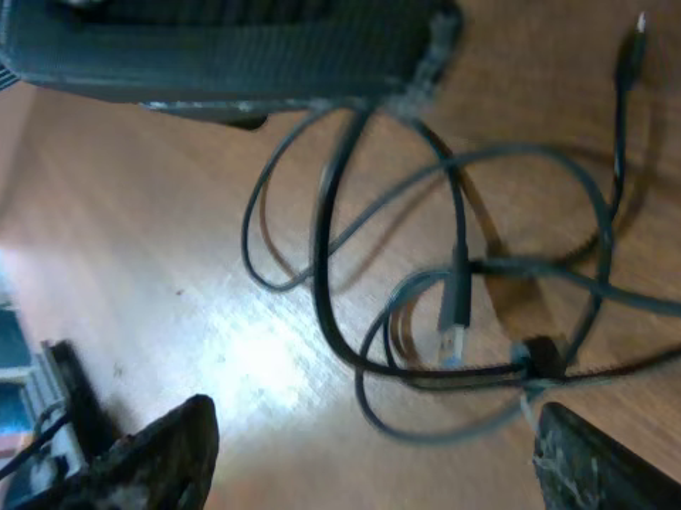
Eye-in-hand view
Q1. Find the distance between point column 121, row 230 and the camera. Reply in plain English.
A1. The camera is 43.1 cm from point column 121, row 230.

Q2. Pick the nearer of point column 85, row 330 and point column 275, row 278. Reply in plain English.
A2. point column 275, row 278

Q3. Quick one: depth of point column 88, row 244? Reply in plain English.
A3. Roughly 47.4 cm.

